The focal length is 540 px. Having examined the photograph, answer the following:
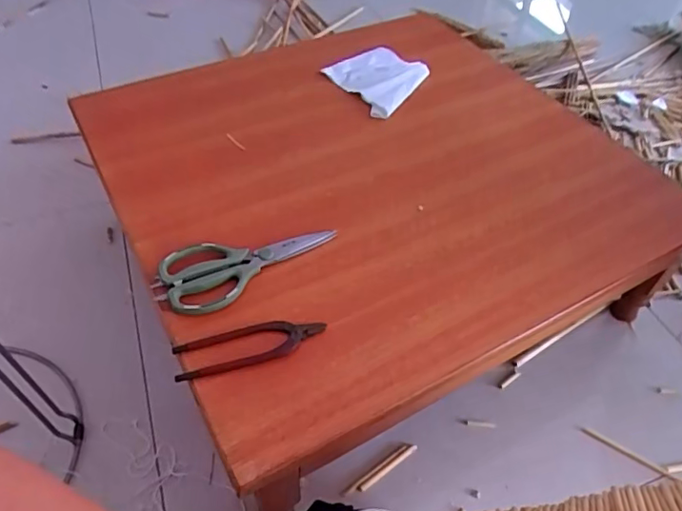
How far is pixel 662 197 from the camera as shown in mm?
726

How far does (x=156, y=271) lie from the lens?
24.80 inches

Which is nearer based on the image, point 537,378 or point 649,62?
point 537,378

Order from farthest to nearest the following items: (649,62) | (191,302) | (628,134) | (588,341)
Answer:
(649,62), (628,134), (588,341), (191,302)

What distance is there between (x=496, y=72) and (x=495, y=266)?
0.489 metres

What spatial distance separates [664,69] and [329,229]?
4.031 ft

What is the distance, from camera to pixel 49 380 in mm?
796

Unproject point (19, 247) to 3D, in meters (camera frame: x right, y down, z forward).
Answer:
(-0.629, -0.014, 1.070)

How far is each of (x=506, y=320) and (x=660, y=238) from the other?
259 millimetres

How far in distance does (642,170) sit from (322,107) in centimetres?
49.0

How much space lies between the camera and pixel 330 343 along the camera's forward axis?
57.4 centimetres

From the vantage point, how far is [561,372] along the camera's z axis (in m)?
0.814

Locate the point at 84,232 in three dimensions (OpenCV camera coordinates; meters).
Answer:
(-0.491, -0.043, 1.045)

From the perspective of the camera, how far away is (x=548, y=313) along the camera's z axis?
59.5cm

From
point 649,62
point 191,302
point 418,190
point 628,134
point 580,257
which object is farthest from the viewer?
point 649,62

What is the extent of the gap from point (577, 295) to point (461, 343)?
15.8 centimetres

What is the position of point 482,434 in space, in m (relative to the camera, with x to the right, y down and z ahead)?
(0.200, 0.253, 0.748)

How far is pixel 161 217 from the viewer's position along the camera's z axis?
69.0 cm

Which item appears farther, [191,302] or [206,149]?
[206,149]

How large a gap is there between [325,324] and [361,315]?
0.046m

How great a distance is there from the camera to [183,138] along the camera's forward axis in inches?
31.44

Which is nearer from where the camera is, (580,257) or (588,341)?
(580,257)

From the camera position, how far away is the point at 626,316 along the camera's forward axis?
0.864 meters
